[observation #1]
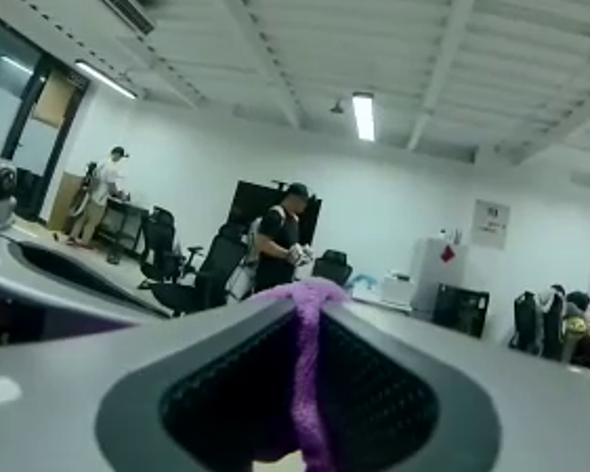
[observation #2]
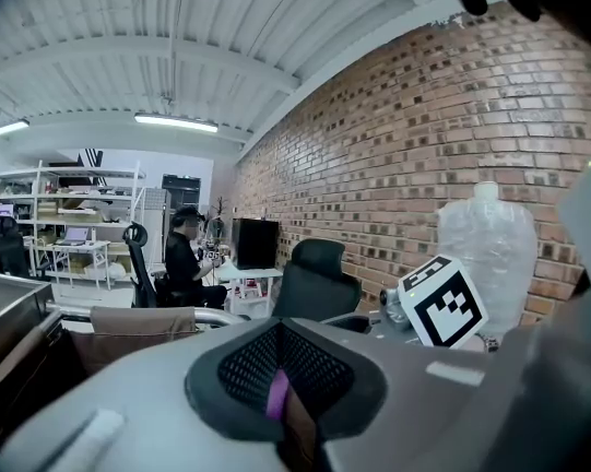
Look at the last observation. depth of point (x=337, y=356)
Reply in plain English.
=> About 0.049 meters from the camera.
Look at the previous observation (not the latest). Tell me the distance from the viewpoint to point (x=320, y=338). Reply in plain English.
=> The depth is 0.089 meters.
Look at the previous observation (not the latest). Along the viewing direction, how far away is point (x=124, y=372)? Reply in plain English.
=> Approximately 0.056 meters.
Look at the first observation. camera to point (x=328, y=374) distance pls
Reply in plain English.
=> Approximately 0.088 meters.
